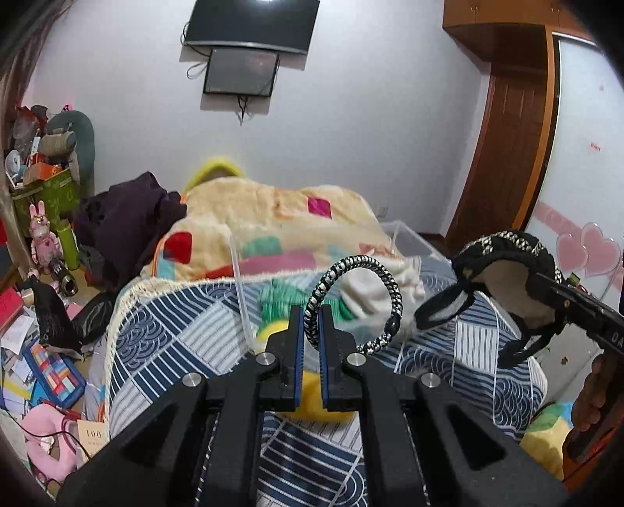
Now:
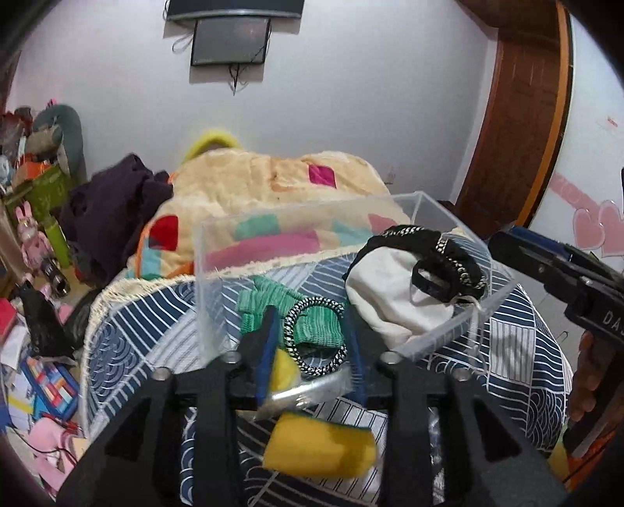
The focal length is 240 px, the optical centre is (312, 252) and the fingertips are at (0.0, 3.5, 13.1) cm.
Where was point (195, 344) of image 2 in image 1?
[222, 326]
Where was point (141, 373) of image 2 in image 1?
[173, 348]
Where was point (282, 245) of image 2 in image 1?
[285, 264]
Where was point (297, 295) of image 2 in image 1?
[304, 292]
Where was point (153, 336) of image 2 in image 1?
[184, 321]
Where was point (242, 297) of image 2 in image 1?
[263, 291]
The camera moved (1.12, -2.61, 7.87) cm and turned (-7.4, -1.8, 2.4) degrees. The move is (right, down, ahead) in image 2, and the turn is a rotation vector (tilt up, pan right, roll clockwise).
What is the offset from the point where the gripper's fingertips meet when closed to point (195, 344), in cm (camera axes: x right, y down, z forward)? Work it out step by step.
Match in image 1: (222, 326)
Lens distortion: too large to triangulate
Depth ≈ 18.5 cm
Right of the camera ≈ -10.5 cm
Down from the camera ≈ 8.3 cm
From the fingertips = (right, down, depth) − fingertips = (-10.5, 8.3, 18.5) − (0.0, 3.5, 13.1) = (-10.5, 4.8, 5.4) cm
Between the fingers? no
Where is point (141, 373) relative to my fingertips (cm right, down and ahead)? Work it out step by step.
Match in image 1: (173, 348)
Lens distortion: too large to triangulate
Depth ≈ 15.4 cm
Right of the camera ≈ -15.3 cm
Down from the camera ≈ 10.9 cm
From the fingertips = (right, down, depth) − fingertips = (-15.3, 10.9, 15.4) − (0.0, 3.5, 13.1) = (-15.3, 7.4, 2.3) cm
Between the fingers? no
